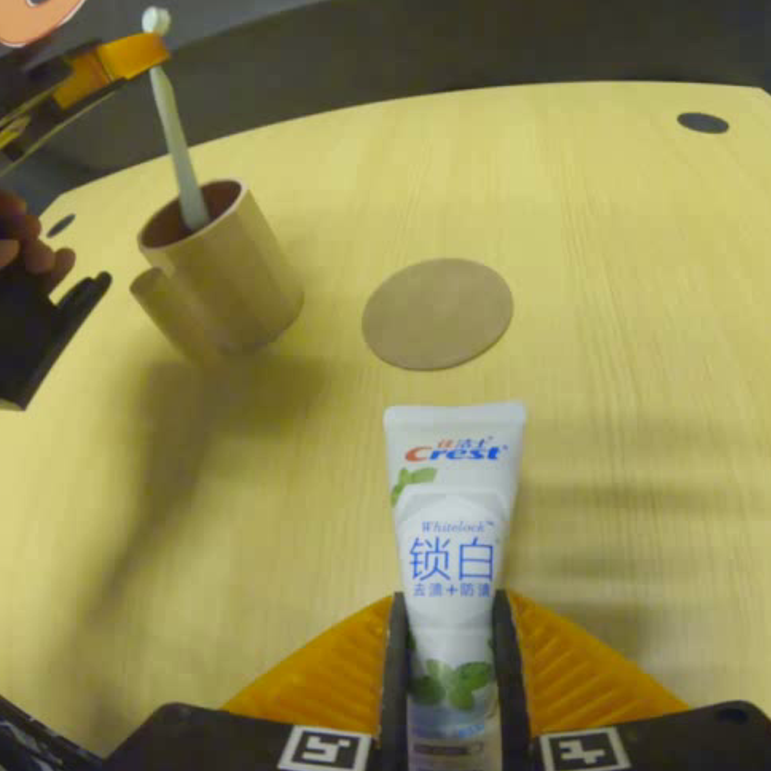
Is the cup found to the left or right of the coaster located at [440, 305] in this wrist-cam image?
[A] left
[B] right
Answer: A
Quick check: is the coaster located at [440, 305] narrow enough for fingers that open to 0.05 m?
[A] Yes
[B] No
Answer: B
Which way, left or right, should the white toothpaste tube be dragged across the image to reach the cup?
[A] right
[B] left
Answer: B
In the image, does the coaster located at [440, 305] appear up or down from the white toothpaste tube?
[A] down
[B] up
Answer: B
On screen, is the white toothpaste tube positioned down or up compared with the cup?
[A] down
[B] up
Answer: A
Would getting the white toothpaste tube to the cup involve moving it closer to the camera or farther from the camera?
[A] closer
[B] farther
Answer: B
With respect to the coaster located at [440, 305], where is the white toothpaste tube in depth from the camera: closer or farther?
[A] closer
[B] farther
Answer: A
